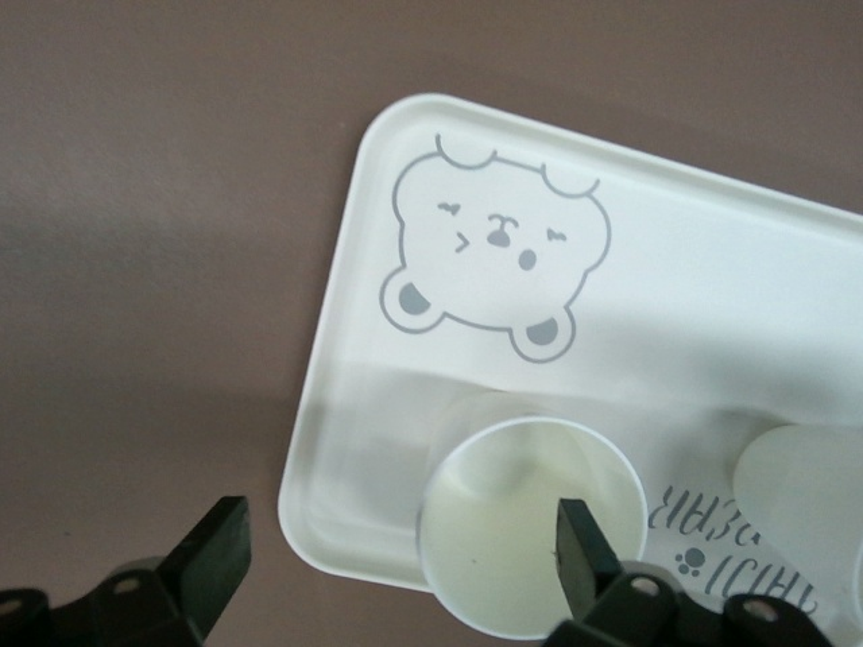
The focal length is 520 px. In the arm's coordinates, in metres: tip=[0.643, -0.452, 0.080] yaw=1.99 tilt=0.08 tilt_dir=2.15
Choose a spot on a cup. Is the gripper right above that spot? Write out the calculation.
Cup: pixel (504, 458)
Going straight down, the gripper lands at: (400, 448)
Error right in the image ≈ 0.049 m
Error up in the image ≈ -0.006 m
Image right, in the arm's axes = (cos(yaw), sin(yaw)) = (cos(1.99), sin(1.99)) = (-0.407, 0.913)
Image up, in the arm's axes = (-sin(yaw), cos(yaw)) = (-0.913, -0.407)
Move = error right × image right + error up × image up = 0.049 × (-0.407, 0.913) + (-0.006) × (-0.913, -0.407) = (-0.014, 0.047) m
New position = tip + move = (0.643, -0.452) + (-0.014, 0.047) = (0.629, -0.405) m
Length of the move = √((-0.014)² + 0.047²) = 0.049 m
Lined up (within 0.02 m)? 0.049 ≥ 0.02, so no
